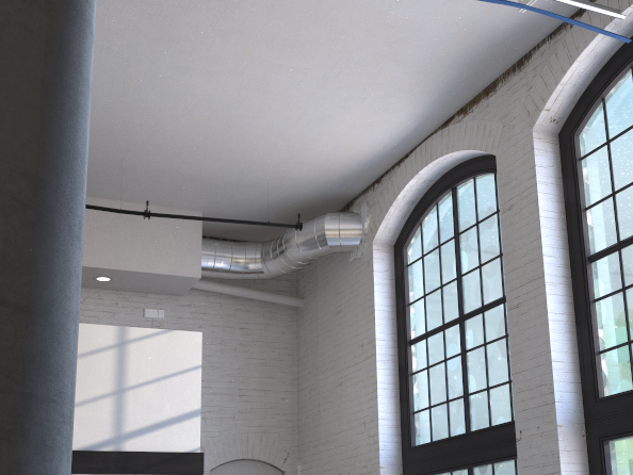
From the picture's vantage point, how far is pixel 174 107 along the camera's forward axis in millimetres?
8753

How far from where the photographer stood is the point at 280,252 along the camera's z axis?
1108cm

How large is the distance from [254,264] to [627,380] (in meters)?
5.68

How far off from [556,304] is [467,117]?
7.33 ft

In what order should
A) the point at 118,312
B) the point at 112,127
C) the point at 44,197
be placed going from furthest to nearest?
the point at 118,312, the point at 112,127, the point at 44,197

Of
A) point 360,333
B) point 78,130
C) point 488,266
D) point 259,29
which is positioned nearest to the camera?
point 78,130

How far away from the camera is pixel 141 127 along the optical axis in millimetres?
9142

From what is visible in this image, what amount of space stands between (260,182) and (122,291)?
2329mm

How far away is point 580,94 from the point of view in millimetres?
7466

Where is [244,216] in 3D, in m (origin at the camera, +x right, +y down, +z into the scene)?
(-0.85, -0.24, 11.41)

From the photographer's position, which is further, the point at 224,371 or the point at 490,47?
the point at 224,371

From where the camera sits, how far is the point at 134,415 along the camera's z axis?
27.2 feet

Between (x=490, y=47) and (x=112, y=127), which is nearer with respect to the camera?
(x=490, y=47)

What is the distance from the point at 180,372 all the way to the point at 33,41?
22.9 feet

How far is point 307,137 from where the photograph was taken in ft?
30.7

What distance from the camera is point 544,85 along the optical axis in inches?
297

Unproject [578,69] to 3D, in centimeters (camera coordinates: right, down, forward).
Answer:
(202, -130, 726)

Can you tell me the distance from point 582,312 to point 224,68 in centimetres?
357

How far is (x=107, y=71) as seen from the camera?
26.8 feet

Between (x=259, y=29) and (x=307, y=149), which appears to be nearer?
(x=259, y=29)

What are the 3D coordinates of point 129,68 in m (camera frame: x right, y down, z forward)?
(-1.54, -1.39, 8.11)

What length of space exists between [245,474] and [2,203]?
10.1 meters

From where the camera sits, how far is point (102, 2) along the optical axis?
7198 millimetres
